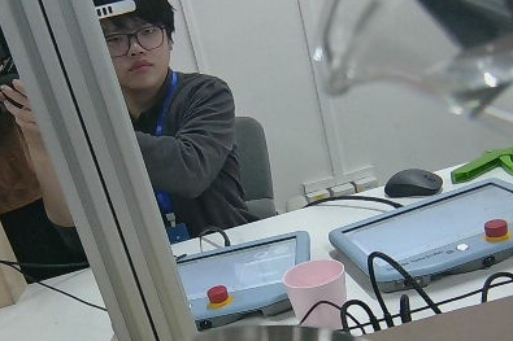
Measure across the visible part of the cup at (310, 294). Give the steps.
True size ~ 6.8 cm
Edges: (288, 294), (346, 294)
Apparent size = 346 - 288 = 58 px
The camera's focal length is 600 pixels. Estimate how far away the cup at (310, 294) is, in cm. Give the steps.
Distance from the camera = focal length * true size / apparent size = 600 * 6.8 / 58 = 70.3 cm
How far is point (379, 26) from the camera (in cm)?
13.7
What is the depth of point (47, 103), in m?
0.426
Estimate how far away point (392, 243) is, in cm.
87.9
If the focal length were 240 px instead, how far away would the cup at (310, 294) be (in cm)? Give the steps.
Distance from the camera = focal length * true size / apparent size = 240 * 6.8 / 58 = 28.1 cm
